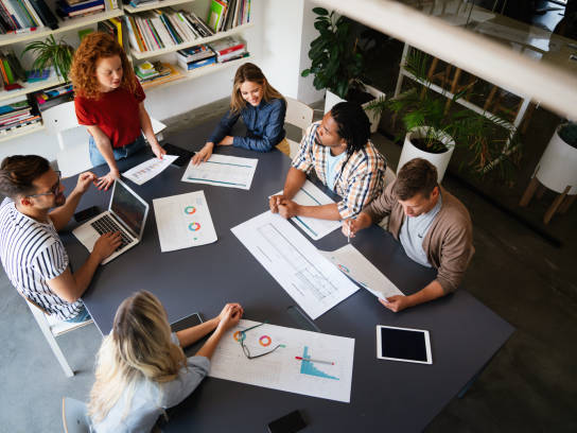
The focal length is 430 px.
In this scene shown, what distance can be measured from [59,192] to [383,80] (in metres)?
4.10

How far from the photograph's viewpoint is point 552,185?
10.7ft

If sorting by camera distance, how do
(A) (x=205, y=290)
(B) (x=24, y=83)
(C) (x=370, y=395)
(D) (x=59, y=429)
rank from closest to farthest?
(C) (x=370, y=395) < (A) (x=205, y=290) < (D) (x=59, y=429) < (B) (x=24, y=83)

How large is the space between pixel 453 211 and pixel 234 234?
1012mm

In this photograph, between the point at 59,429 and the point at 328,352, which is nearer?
the point at 328,352

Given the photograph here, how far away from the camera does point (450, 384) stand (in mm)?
1608

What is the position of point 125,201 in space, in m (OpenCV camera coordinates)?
(-0.81, -0.08, 2.13)

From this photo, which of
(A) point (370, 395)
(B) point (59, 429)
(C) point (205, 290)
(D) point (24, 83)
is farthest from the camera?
(D) point (24, 83)

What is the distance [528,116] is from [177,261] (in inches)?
142

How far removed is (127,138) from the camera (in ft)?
8.57

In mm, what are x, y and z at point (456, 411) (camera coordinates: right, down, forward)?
(939, 1088, 2422)

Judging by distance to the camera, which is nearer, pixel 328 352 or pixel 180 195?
pixel 328 352

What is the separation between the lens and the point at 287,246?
2059 millimetres

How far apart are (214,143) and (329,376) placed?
5.18 ft

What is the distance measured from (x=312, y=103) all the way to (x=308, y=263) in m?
3.13

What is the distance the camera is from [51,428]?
228 centimetres

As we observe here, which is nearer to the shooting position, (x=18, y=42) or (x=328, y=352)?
(x=328, y=352)

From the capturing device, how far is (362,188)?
7.10 ft

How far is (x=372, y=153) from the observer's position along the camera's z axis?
2208mm

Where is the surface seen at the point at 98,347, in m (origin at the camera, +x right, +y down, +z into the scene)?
(-1.16, 0.80, 2.61)

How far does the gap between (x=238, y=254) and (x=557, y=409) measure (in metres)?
2.02

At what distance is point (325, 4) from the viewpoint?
0.87 ft

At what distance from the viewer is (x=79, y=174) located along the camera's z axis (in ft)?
7.86
